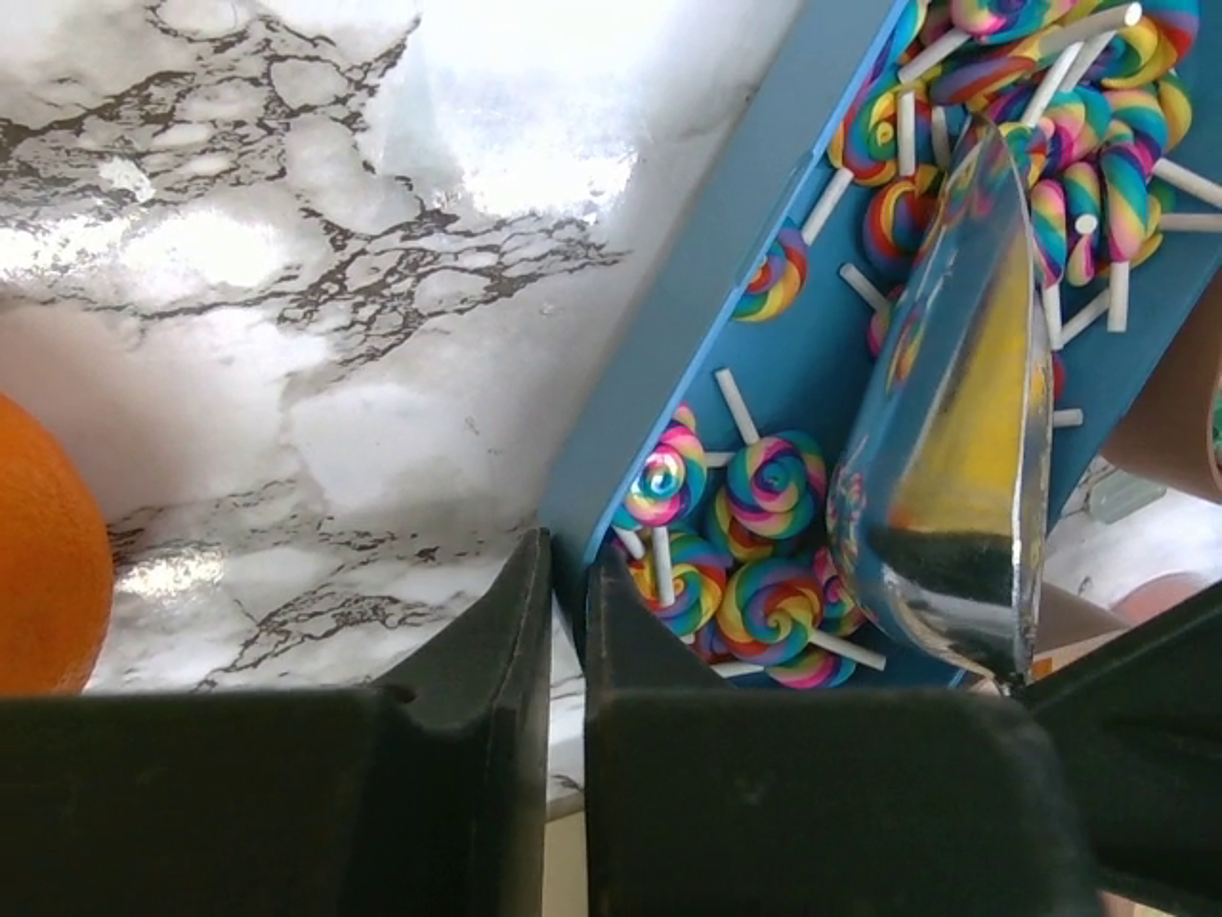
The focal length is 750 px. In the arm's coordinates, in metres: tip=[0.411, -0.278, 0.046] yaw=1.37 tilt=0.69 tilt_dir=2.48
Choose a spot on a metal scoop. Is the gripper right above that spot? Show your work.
Metal scoop: pixel (940, 488)
Spot straight below the gripper: (547, 517)
Error right in the image: about 0.051 m
Error up in the image: about 0.021 m
Image right, in the arm's axes = (cos(yaw), sin(yaw)) = (cos(1.37), sin(1.37)) = (0.199, 0.980)
Image up, in the arm's axes = (-sin(yaw), cos(yaw)) = (-0.980, 0.199)
Move = error right * image right + error up * image up = 0.051 * (0.199, 0.980) + 0.021 * (-0.980, 0.199) = (-0.010, 0.054) m
Goal = tip + move = (0.411, -0.278) + (-0.010, 0.054) = (0.401, -0.224) m
Distance to move = sqrt((-0.010)^2 + 0.054^2) = 0.055 m
Lined up (within 0.02 m)? 0.055 >= 0.02, so no
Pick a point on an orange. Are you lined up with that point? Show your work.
Orange: pixel (58, 577)
Spot straight below the gripper: (547, 517)
Error right in the image: about -0.082 m
Error up in the image: about 0.015 m (measured parallel to the ground, though from here the point appears below the landing spot)
Image right, in the arm's axes = (cos(yaw), sin(yaw)) = (cos(1.37), sin(1.37)) = (0.199, 0.980)
Image up, in the arm's axes = (-sin(yaw), cos(yaw)) = (-0.980, 0.199)
Move = error right * image right + error up * image up = -0.082 * (0.199, 0.980) + 0.015 * (-0.980, 0.199) = (-0.031, -0.077) m
Goal = tip + move = (0.411, -0.278) + (-0.031, -0.077) = (0.380, -0.355) m
Distance to move = sqrt((-0.031)^2 + (-0.077)^2) = 0.083 m
Lined up (within 0.02 m)? 0.083 >= 0.02, so no
